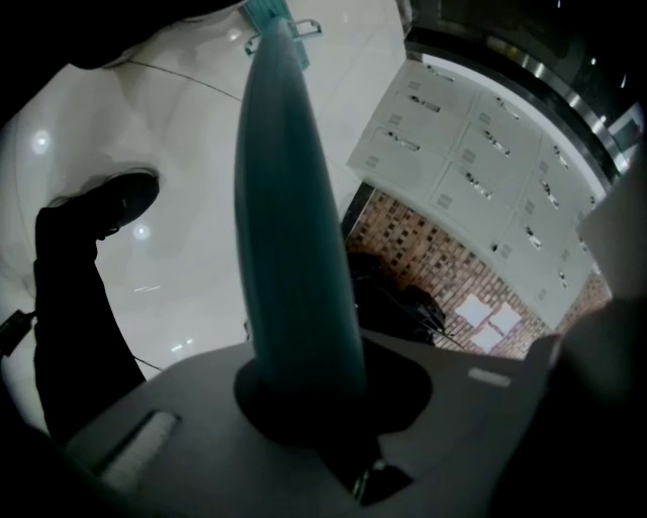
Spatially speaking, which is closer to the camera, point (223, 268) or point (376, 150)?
point (223, 268)

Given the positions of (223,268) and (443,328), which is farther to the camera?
(443,328)

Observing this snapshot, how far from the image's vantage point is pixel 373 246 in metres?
1.19

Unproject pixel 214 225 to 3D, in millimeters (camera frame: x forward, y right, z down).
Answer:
(407, -336, -99)

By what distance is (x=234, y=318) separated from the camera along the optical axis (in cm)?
80.5

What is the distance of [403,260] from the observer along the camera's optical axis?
1.10 metres

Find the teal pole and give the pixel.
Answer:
(287,212)

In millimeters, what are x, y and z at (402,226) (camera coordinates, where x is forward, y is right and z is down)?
(1053, 588, -232)

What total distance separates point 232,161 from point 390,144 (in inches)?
28.66

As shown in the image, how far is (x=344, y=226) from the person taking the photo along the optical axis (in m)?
1.26

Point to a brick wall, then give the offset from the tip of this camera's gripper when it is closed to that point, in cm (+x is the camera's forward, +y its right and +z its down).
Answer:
[434,264], offset (88.5, 81.4, 0.2)

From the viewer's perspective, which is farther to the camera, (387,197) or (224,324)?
(387,197)

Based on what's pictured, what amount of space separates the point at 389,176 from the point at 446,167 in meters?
0.28

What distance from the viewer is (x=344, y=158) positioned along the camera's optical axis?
71.7cm

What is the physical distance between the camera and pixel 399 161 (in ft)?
2.08

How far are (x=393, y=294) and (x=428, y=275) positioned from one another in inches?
14.38

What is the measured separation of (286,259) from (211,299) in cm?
72.9

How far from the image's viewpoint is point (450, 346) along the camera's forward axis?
1.01 meters

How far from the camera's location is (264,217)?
0.203 feet
